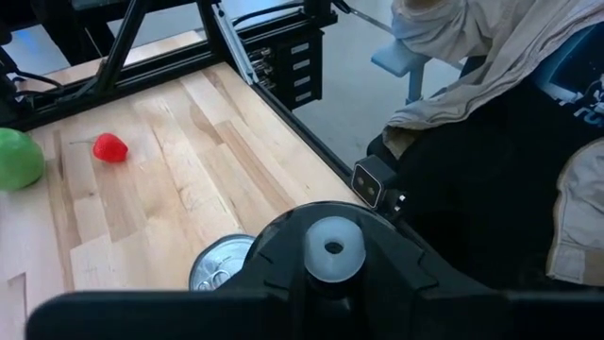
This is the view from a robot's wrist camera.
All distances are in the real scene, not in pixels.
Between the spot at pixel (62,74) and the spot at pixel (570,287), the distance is 987 mm.
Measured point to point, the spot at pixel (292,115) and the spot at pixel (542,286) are 488 mm apart.
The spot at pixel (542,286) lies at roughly 489 mm from the camera.
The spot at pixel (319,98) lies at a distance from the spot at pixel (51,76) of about 572 mm.
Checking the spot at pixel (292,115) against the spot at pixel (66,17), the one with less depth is the spot at pixel (292,115).
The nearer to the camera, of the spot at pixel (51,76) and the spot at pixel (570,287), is the spot at pixel (570,287).
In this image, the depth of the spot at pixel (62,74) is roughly 594 mm.
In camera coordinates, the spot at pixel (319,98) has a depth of 794 mm.
